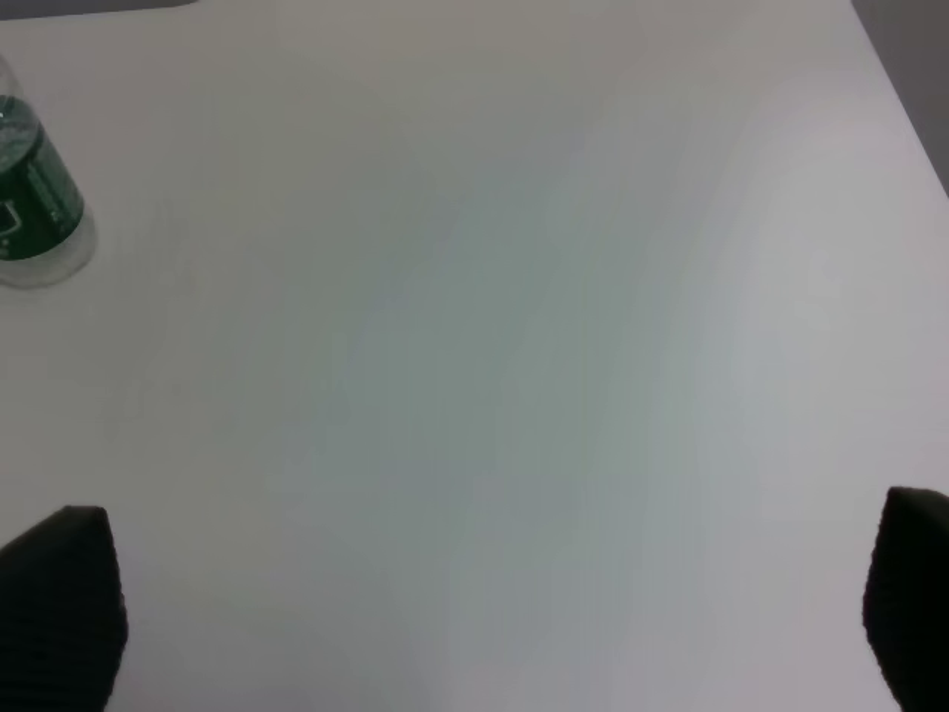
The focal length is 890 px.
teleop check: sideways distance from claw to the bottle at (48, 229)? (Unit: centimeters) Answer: left 17.5
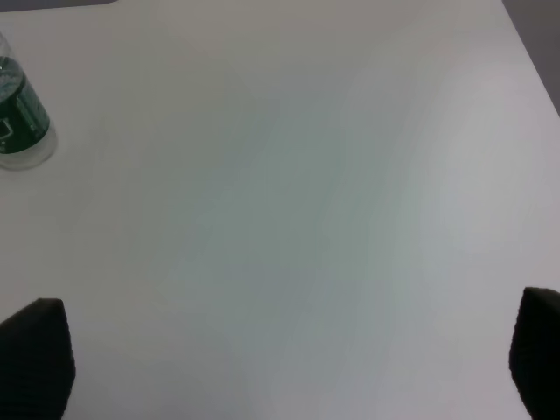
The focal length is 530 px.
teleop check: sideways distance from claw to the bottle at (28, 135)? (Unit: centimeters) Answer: left 17.5
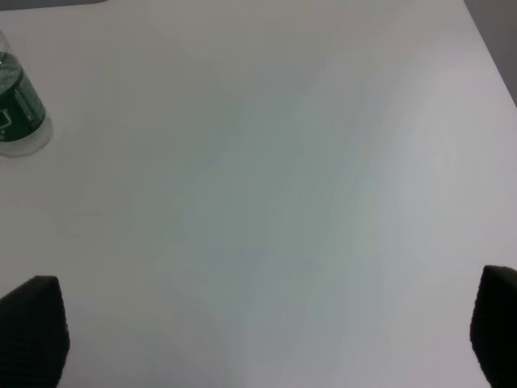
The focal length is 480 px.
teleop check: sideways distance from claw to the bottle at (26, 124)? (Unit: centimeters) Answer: left 17.5
